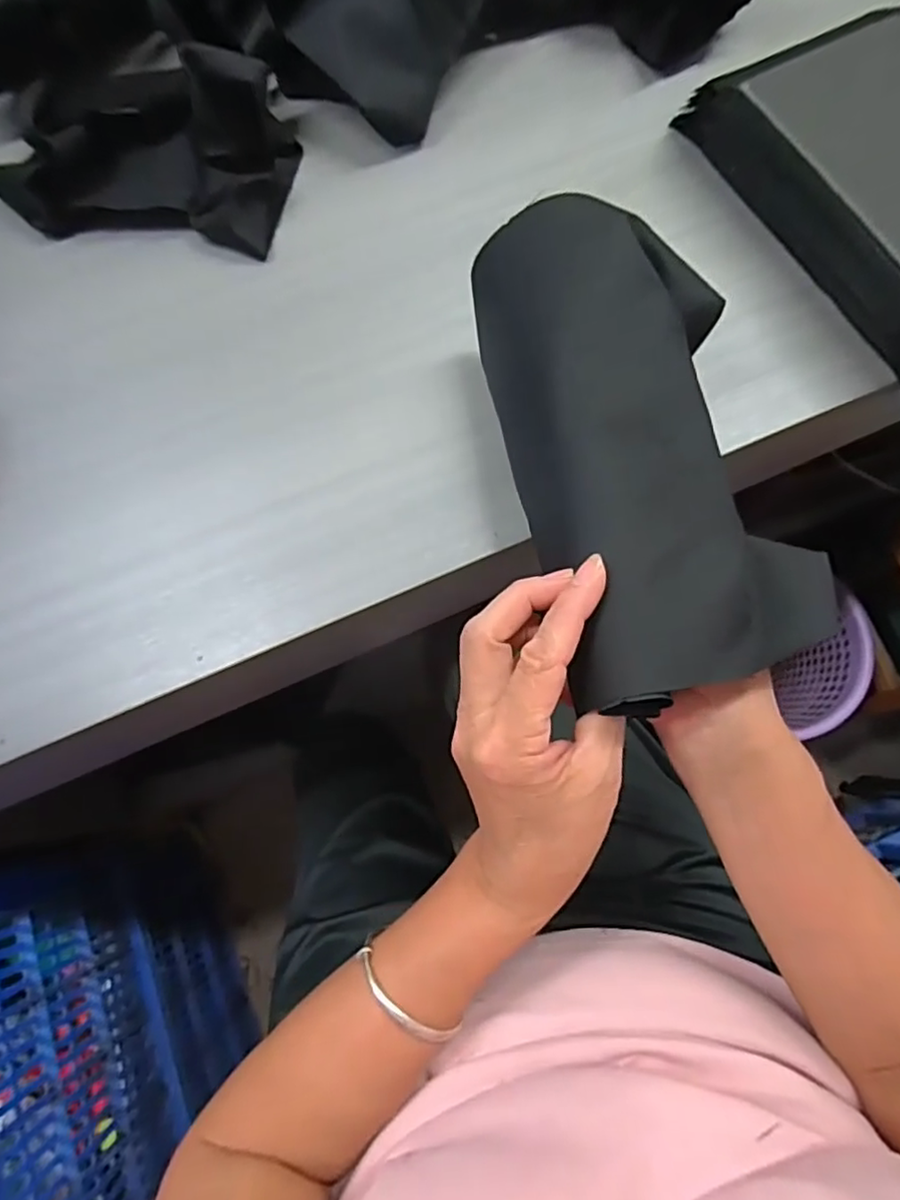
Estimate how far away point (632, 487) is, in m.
0.28
